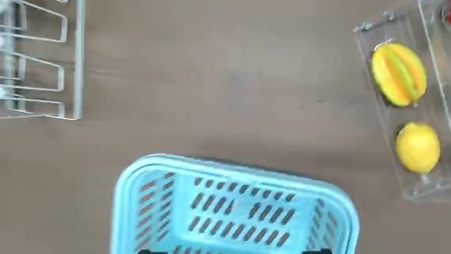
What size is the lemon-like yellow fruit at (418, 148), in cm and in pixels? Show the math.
Physical size ≈ 8.1 cm
Endpoints: (418, 123), (418, 172)
Apparent size = 172 - 123 = 49 px
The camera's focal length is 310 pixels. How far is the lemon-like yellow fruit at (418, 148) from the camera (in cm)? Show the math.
Depth = focal length · physical size / apparent size = 310 · 8.1 / 49 = 51.2 cm
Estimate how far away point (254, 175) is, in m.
0.386
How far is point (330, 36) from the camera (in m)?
0.518
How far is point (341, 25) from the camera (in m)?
0.514
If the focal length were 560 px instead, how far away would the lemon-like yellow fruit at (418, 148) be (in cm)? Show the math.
Depth = focal length · physical size / apparent size = 560 · 8.1 / 49 = 92.6 cm
